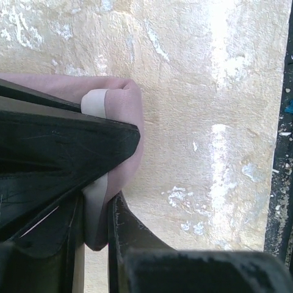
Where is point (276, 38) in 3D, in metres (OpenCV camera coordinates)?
(0.062, -0.052, 0.135)

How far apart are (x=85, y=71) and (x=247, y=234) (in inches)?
5.25

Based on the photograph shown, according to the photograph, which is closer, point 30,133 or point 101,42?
point 30,133

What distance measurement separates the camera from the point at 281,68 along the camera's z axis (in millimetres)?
139

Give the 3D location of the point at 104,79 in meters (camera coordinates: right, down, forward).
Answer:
(-0.022, -0.034, 0.134)

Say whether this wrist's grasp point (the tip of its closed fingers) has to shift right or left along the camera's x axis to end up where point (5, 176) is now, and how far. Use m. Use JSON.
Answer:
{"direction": "left", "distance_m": 0.025}

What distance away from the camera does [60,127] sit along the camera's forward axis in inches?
3.80

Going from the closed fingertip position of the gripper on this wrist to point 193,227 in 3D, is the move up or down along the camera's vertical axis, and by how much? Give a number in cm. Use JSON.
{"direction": "down", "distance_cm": 2.4}

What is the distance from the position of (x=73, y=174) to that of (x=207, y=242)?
101 millimetres

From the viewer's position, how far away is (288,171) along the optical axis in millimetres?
156

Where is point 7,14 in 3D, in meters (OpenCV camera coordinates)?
(-0.069, -0.066, 0.123)

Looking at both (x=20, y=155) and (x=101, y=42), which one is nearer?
(x=20, y=155)

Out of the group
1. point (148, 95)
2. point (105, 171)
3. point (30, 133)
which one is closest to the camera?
point (30, 133)

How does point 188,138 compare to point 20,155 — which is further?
point 188,138

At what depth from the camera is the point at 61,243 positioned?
69 mm

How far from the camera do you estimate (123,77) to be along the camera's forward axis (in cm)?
13.5

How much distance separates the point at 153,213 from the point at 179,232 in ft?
0.07

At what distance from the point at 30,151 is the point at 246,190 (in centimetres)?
12.0

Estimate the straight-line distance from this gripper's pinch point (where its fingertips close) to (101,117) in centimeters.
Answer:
4.7

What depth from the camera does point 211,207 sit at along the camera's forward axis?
6.27 inches

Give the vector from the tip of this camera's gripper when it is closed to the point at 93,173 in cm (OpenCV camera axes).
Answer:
(0.3, -1.3, -3.2)

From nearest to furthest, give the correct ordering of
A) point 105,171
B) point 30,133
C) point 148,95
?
1. point 30,133
2. point 105,171
3. point 148,95

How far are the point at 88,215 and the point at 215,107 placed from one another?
8.5cm

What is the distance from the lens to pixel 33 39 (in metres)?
0.13

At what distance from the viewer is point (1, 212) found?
0.09m

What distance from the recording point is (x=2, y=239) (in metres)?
0.10
